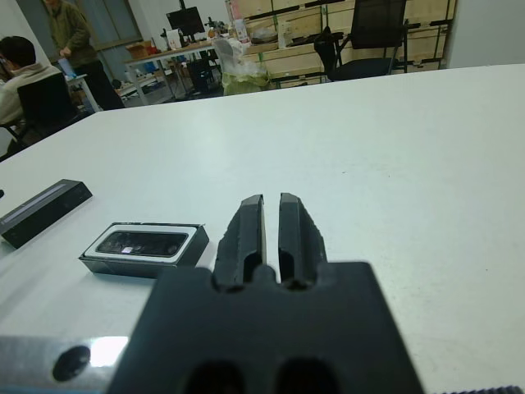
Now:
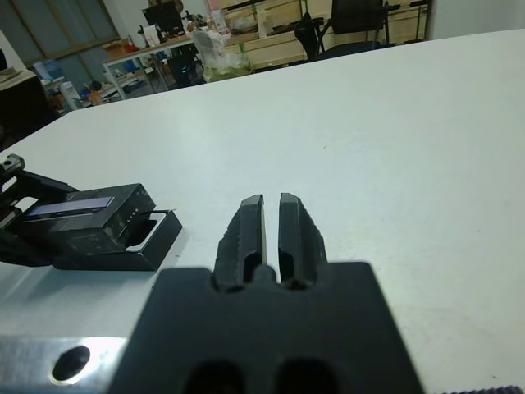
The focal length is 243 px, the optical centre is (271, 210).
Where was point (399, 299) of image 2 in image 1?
[411, 328]
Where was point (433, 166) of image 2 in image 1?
[447, 200]
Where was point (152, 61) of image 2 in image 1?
[172, 64]
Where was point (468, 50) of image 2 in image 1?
[487, 82]
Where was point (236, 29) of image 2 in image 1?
[257, 38]
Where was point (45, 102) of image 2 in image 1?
[68, 99]
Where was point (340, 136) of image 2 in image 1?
[358, 162]
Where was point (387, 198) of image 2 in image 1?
[402, 229]
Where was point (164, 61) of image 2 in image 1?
[183, 64]
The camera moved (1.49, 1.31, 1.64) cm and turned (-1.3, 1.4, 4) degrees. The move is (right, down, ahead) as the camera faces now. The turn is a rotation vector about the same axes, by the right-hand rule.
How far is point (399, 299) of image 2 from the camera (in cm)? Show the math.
In image 1: (411, 328)
Lens distortion: small
Without the rotation = (411, 328) rotated by (1.3, -1.4, -4) degrees = (409, 310)
Disparity in y = 310 - 299 = 11 px
Pixels from centre = 310 - 210 = 100 px
Depth = (focal length * move down - pixels from centre * move ahead) / disparity = (243 * 1.31 - 100 * 1.64) / 11 = (318.33 - 164) / 11 = 154.33 / 11 = 14.0 cm
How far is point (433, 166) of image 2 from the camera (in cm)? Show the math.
In image 1: (447, 200)
Lens distortion: small
Without the rotation = (447, 200) rotated by (1.3, -1.4, -4) degrees = (437, 183)
Disparity in y = 183 - 166 = 17 px
Pixels from centre = 183 - 210 = -27 px
Depth = (focal length * move down - pixels from centre * move ahead) / disparity = (243 * 1.31 - (-27) * 1.64) / 17 = (318.33 - (-44.28)) / 17 = 362.61 / 17 = 21.3 cm
